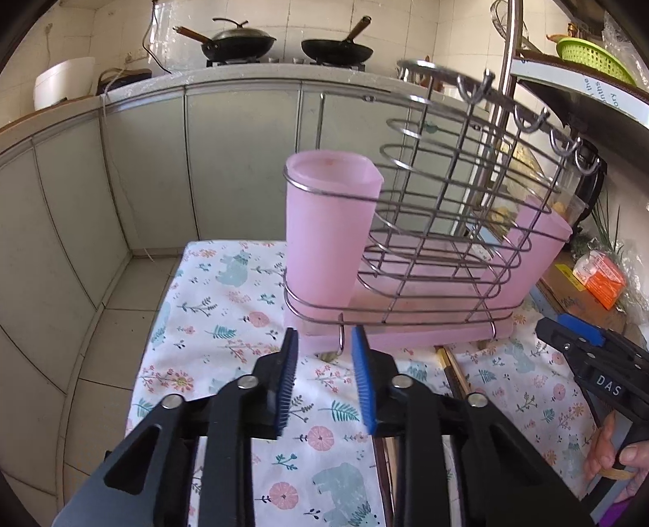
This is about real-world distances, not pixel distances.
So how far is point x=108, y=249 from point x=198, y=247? Looks like 0.824 m.
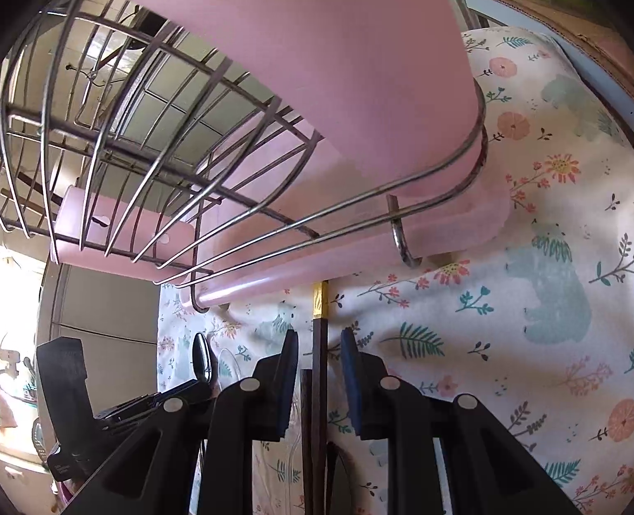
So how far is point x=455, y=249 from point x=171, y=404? Looks like 0.120 m.
